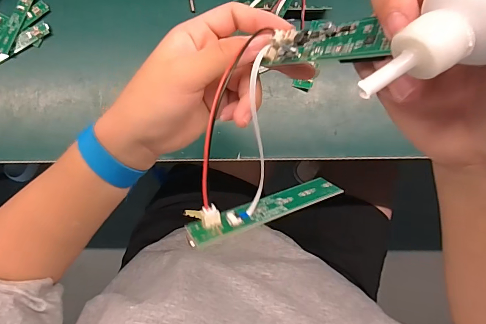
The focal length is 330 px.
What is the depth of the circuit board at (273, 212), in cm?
16.9
